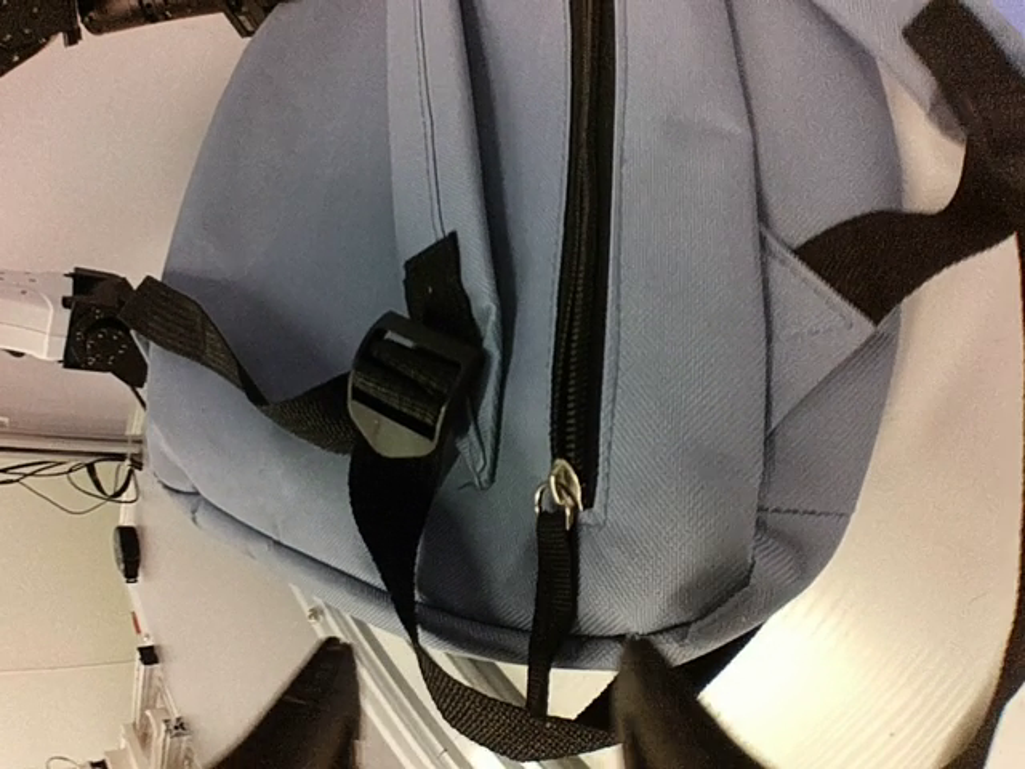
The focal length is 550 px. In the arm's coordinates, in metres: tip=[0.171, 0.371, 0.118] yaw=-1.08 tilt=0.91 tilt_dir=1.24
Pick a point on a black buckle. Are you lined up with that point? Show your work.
Black buckle: pixel (409, 385)
Where the gripper would land if lowered straight down: (722, 563)
Offset right in the picture ≈ -0.048 m
Offset up in the picture ≈ 0.059 m
Picture right, in the arm's axes = (cos(yaw), sin(yaw)) = (cos(-1.08), sin(-1.08)) = (0.471, -0.882)
Picture up, in the arm's axes = (-sin(yaw), cos(yaw)) = (0.882, 0.471)
Move = offset right × picture right + offset up × picture up = -0.048 × (0.471, -0.882) + 0.059 × (0.882, 0.471) = (0.029, 0.070) m
New position = tip + move = (0.171, 0.371) + (0.029, 0.070) = (0.200, 0.441) m
Distance to move = √(0.029² + 0.070²) = 0.076 m
Lined up (within 0.02 m)? 0.076 ≥ 0.02, so no
